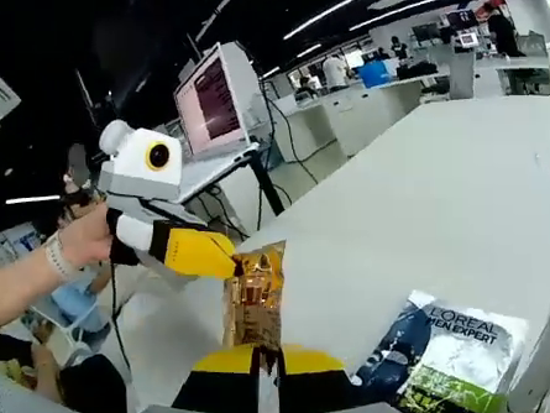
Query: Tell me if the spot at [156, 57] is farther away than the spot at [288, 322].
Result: yes
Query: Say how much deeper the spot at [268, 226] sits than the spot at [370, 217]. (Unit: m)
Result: approx. 0.120 m
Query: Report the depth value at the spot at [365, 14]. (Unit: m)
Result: approx. 4.044 m
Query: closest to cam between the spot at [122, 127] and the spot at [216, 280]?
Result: the spot at [122, 127]
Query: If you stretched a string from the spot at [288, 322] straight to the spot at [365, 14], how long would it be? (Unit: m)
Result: approx. 5.874 m
